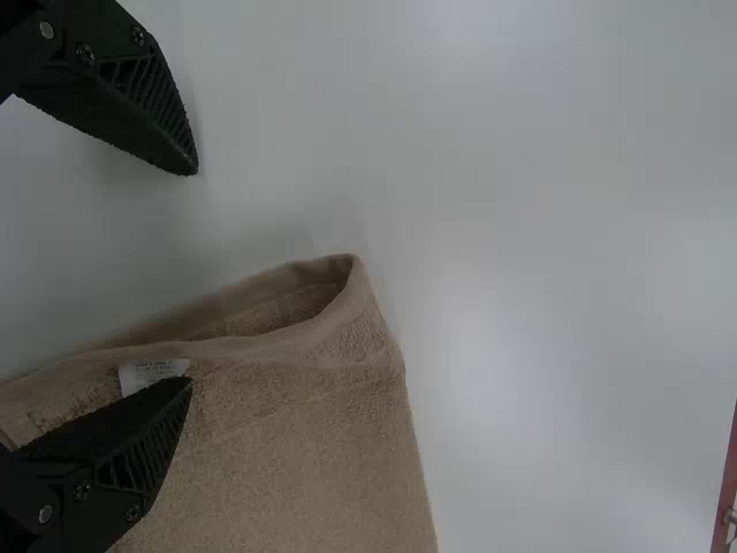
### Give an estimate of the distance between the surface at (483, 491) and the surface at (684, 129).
Approx. 30.3 centimeters.

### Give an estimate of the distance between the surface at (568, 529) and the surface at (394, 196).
Approx. 33.7 centimeters.

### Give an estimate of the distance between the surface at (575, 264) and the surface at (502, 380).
Approx. 9.4 centimeters.

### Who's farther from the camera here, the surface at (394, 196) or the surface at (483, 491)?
The surface at (483, 491).

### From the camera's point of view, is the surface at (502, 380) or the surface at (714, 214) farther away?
The surface at (714, 214).

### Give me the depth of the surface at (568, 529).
Approx. 38.6 centimeters.

